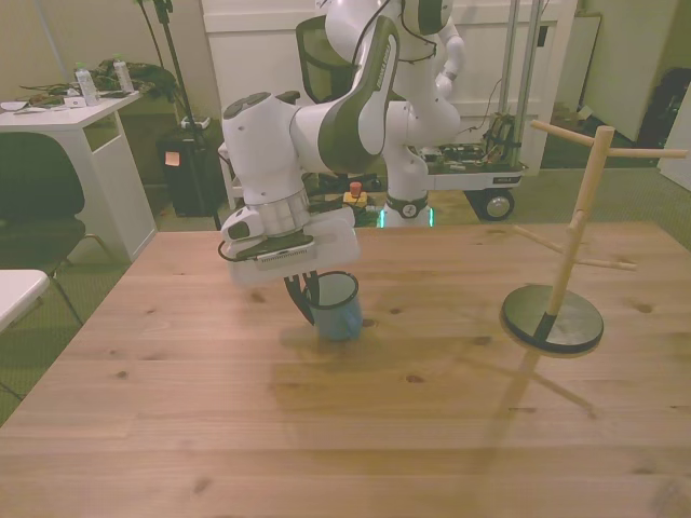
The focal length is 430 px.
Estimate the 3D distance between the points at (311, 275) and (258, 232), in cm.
11.1
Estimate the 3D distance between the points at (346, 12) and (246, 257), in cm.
40.0
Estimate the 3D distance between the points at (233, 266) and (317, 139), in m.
0.223
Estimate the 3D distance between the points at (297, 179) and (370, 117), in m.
0.129
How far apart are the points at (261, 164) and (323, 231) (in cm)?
13.2
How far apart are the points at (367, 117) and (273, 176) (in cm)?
14.5
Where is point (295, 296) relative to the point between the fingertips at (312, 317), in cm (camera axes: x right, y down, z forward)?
-2.5, -3.8, -3.1
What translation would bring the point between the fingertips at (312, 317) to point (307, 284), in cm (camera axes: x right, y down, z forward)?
-0.5, -5.7, -3.8
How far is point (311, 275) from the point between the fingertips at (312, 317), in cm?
8.4
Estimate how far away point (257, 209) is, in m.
0.578
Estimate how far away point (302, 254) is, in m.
0.631
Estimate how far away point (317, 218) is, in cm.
61.3
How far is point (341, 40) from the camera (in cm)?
66.2
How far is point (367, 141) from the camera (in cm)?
55.3
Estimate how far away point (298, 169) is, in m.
0.615
